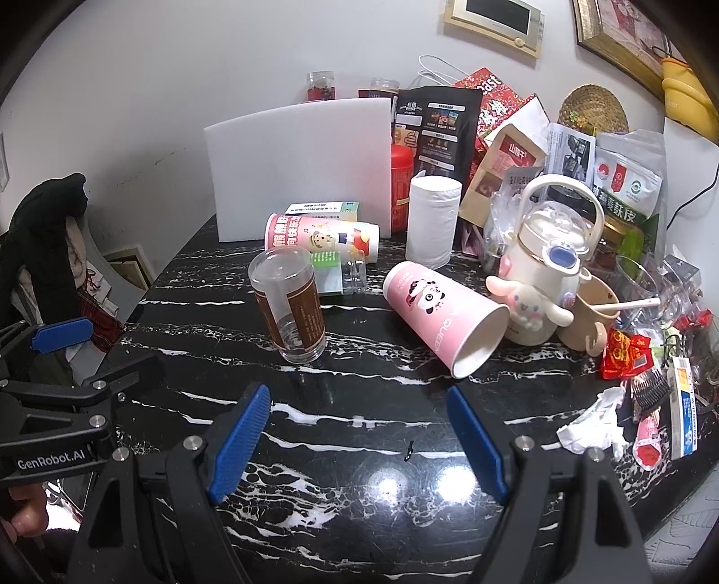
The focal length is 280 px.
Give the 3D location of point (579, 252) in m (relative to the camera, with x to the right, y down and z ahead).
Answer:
(0.215, -0.057, 0.200)

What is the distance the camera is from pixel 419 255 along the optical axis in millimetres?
406

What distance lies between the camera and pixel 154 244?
78.7 centimetres

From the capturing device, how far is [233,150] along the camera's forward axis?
0.41m

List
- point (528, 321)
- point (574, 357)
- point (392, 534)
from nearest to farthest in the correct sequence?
1. point (392, 534)
2. point (528, 321)
3. point (574, 357)

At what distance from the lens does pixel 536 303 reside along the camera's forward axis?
233mm

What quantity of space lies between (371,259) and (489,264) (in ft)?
0.59

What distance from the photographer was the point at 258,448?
23.4cm

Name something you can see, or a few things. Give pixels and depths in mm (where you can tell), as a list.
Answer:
- white foam board (297, 166): 418 mm
- clear plastic jar (290, 311)

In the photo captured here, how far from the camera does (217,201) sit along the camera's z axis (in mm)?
473

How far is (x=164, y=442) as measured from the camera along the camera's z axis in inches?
8.91

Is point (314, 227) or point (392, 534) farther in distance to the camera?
point (314, 227)

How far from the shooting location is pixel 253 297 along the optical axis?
391mm

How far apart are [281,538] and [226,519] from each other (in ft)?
0.18

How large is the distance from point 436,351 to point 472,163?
309mm

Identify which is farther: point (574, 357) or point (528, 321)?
point (574, 357)

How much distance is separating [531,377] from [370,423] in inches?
7.67

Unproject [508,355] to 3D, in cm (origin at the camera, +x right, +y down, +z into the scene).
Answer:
(18.2, 5.4, 29.7)
